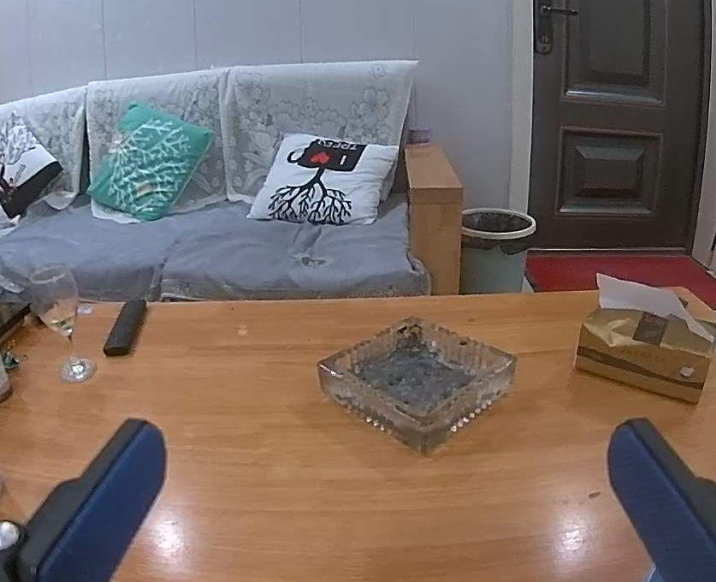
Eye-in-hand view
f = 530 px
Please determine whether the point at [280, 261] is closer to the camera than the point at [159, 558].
no
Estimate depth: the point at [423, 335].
0.63 meters
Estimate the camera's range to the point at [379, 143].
1.75 meters
